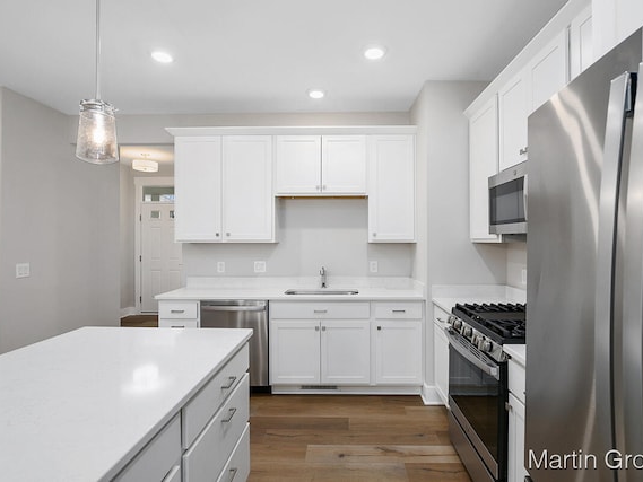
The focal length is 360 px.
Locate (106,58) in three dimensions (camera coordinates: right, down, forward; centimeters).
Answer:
(-160, -137, 275)

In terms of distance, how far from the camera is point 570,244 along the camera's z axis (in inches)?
32.7

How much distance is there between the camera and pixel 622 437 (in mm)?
610

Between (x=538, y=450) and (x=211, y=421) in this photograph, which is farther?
(x=211, y=421)

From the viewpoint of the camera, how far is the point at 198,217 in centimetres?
355

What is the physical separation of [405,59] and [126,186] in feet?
18.2

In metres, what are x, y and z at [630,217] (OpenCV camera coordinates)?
(0.51, -0.04, 0.57)

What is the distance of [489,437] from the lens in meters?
1.71

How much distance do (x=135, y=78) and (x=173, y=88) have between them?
0.31 m

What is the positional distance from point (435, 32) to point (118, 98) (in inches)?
115

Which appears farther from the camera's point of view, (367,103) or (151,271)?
(151,271)

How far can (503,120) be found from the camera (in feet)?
7.75

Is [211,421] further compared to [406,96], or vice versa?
[406,96]

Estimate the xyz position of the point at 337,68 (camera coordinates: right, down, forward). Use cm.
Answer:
(13, -137, 285)

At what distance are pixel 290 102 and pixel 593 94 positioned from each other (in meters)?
3.10

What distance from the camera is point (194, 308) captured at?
3275 millimetres

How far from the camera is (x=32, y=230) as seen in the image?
143 inches

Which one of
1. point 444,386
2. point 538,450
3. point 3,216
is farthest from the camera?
point 3,216

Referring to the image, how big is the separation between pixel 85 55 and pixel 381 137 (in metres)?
2.47

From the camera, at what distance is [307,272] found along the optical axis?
3817 mm

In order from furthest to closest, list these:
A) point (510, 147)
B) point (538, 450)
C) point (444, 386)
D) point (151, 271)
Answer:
1. point (151, 271)
2. point (444, 386)
3. point (510, 147)
4. point (538, 450)

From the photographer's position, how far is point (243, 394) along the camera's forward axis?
1.79 metres

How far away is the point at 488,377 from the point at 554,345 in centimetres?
95
